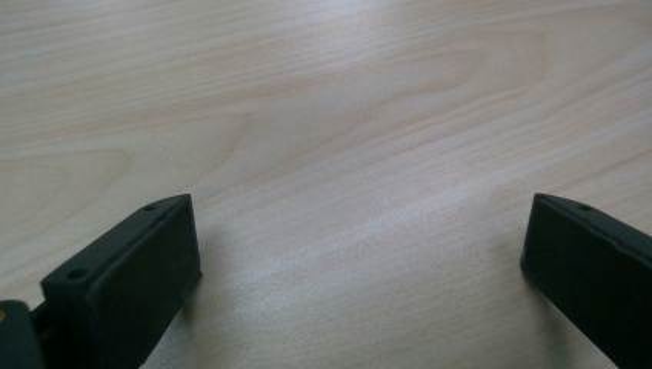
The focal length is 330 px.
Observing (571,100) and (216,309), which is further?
(571,100)

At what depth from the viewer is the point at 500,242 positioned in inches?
5.02

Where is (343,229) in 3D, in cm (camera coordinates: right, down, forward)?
(0.7, 1.8, 12.8)

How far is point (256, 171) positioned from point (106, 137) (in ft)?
0.222

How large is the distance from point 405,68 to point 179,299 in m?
0.140

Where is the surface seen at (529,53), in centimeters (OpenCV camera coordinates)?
(10.6, -6.7, 17.0)

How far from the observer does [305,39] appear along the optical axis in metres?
0.170

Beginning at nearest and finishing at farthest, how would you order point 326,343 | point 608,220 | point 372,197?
point 608,220, point 326,343, point 372,197

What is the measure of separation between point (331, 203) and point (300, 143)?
3.0 centimetres

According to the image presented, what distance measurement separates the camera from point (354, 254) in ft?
0.407

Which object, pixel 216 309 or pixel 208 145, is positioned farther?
pixel 208 145

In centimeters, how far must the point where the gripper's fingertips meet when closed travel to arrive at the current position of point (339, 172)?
2.8

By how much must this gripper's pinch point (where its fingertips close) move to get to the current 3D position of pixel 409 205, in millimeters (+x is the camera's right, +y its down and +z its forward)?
(23, 2, 20)

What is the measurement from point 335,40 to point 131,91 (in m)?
0.102

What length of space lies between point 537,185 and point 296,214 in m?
0.101

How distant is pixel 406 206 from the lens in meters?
0.133

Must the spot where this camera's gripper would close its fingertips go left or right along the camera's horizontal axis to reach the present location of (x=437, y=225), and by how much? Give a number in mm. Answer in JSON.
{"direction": "right", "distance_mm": 33}

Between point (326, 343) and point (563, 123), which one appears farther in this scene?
point (563, 123)

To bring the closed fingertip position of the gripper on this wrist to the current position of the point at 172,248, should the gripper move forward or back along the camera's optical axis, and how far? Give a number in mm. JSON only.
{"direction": "back", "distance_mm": 32}

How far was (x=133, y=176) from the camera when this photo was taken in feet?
0.445

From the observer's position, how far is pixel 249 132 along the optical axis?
0.145 metres

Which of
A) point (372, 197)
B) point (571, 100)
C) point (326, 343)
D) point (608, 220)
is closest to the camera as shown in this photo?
point (608, 220)

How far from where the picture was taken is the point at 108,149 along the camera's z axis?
0.140 m

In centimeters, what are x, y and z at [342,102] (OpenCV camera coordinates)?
(0.8, -3.8, 15.3)

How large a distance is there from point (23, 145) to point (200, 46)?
0.088 m

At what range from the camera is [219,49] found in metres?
0.165

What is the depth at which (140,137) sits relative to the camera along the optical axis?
0.143 meters
